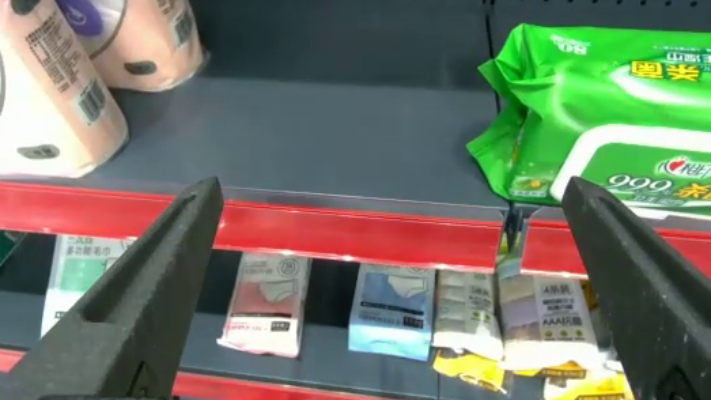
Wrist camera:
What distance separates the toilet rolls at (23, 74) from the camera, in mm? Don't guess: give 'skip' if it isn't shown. 267
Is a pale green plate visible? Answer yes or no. no
